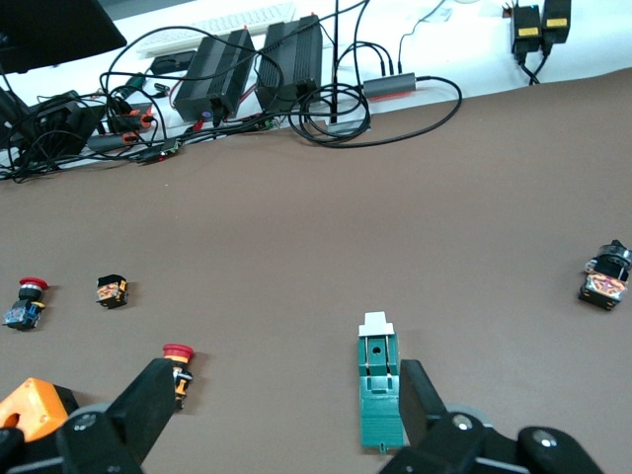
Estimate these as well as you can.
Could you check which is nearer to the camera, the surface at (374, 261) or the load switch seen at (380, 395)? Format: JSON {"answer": "load switch seen at (380, 395)"}
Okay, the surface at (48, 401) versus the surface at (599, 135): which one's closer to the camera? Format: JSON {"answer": "surface at (48, 401)"}
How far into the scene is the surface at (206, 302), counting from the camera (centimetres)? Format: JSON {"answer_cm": 55.2}
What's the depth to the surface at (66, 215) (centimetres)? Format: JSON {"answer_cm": 73.8}
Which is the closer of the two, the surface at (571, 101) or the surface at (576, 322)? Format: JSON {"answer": "surface at (576, 322)"}
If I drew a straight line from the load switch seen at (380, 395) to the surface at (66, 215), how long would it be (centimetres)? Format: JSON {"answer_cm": 68.4}
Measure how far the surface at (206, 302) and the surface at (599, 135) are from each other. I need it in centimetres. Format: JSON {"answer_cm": 62.1}
